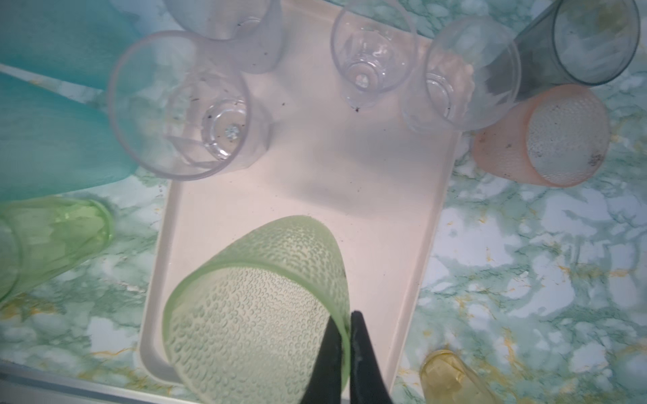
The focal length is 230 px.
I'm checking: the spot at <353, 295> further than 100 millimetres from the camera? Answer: Yes
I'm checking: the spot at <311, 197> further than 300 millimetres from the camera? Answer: No
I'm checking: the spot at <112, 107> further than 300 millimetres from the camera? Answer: No
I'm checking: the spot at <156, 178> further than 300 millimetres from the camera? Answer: No
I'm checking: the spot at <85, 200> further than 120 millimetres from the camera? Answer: Yes
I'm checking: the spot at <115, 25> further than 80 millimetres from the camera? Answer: Yes
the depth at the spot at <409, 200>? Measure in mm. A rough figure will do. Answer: Around 248 millimetres
